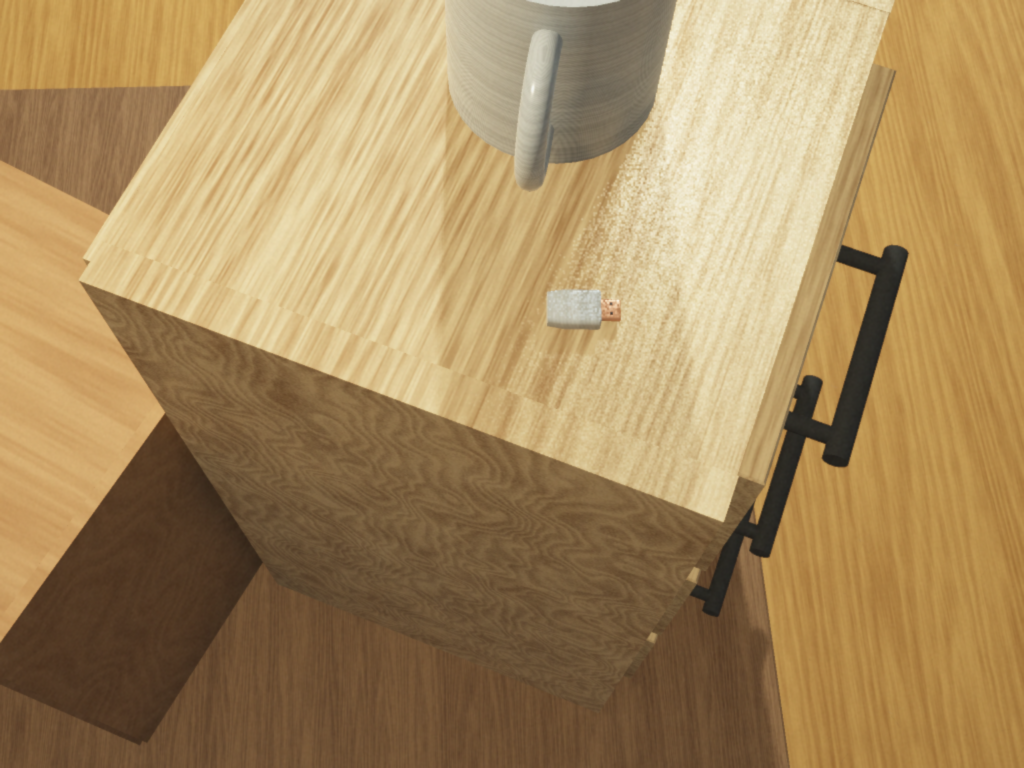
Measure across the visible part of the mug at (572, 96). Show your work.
True size ≈ 7.5 cm
Edge pixels: (451, 96), (655, 96)
Apparent size = 655 − 451 = 204 px
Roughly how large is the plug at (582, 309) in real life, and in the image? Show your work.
True size ≈ 2.5 cm
Edge pixels: (547, 309), (620, 309)
Apparent size = 620 − 547 = 73 px
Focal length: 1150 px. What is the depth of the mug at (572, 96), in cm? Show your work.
Distance from the camera = focal length × true size ÷ apparent size = 1150 × 7.5 ÷ 204 = 42.3 cm
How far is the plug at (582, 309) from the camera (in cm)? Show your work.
Distance from the camera = focal length × true size ÷ apparent size = 1150 × 2.5 ÷ 73 = 39.4 cm
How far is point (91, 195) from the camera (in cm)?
91.9
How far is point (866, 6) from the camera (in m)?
0.462
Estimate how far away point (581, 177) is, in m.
0.425
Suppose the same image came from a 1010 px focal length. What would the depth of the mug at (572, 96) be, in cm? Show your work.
Distance from the camera = focal length × true size ÷ apparent size = 1010 × 7.5 ÷ 204 = 37.1 cm
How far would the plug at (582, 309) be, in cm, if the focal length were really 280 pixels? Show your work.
Distance from the camera = focal length × true size ÷ apparent size = 280 × 2.5 ÷ 73 = 9.6 cm
